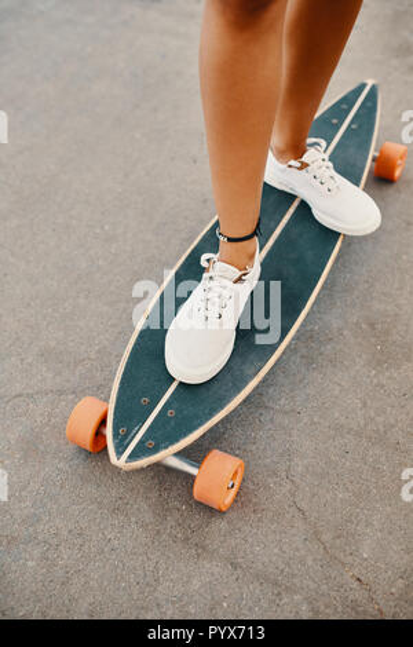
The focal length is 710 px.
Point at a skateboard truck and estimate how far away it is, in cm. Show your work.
Position in the image: (204, 474)
Edge pixels: (69, 416), (238, 489)
Apparent span = sqrt((238 - 69)**2 + (489 - 416)**2) = 184 px
True span ~ 22.8 cm
Depth = focal length * true span / apparent span = 710 * 22.8 / 184 = 88.0 cm
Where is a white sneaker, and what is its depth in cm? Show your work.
Position in the image: (209, 321)
Edge pixels: (181, 380), (258, 244)
Apparent span = sqrt((258 - 181)**2 + (380 - 244)**2) = 156 px
True span ~ 20.5 cm
Depth = focal length * true span / apparent span = 710 * 20.5 / 156 = 93.3 cm
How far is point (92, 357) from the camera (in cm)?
105.7
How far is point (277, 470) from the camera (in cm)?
93.4
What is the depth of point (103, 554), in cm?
87.4
